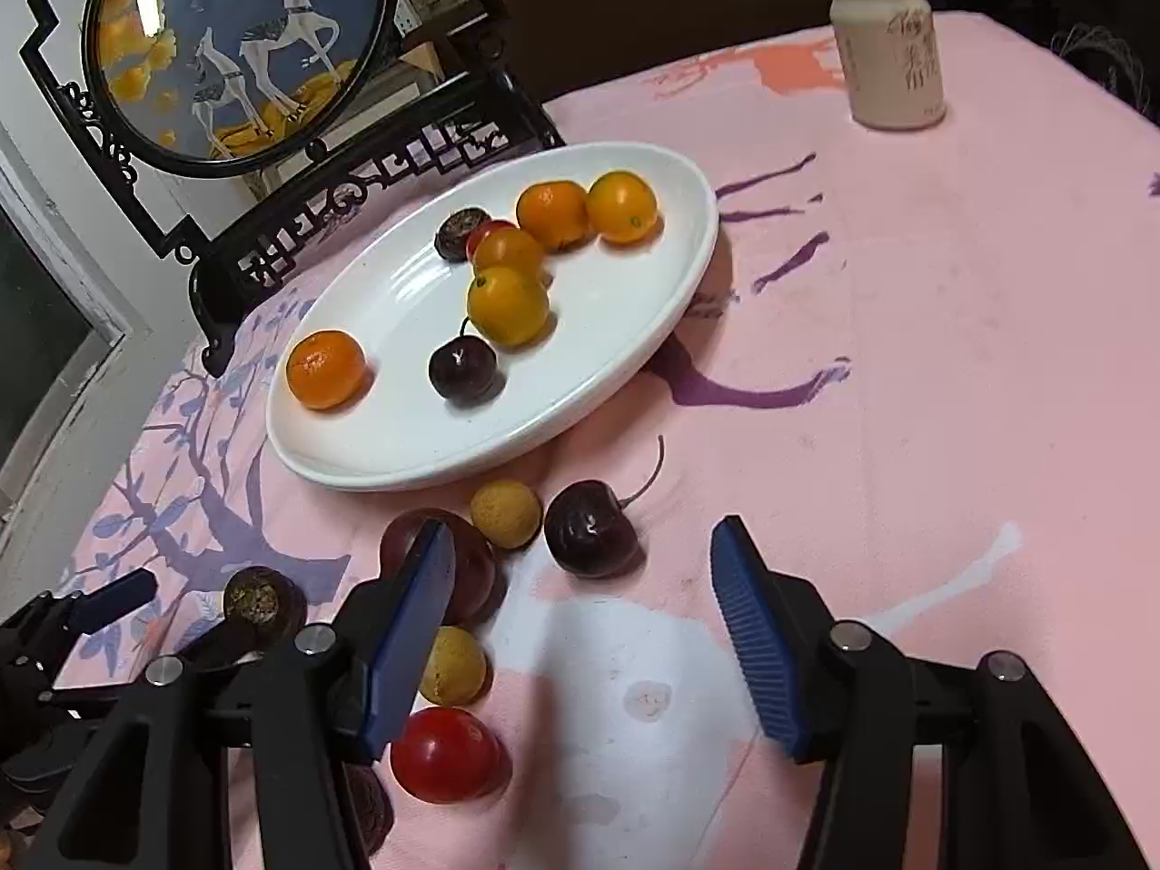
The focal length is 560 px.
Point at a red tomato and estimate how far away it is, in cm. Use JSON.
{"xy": [442, 754], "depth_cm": 12.3}
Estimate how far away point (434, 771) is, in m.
0.121
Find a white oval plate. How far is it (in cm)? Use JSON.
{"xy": [375, 449], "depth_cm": 24.9}
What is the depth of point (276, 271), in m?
0.488
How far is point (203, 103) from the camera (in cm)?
35.8
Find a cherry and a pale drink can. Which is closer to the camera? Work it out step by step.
Cherry: at (592, 528), depth ≈ 16.1 cm
Pale drink can: at (888, 54), depth ≈ 24.0 cm
Comparison: 16.1 < 24.0
Closer to the camera: cherry
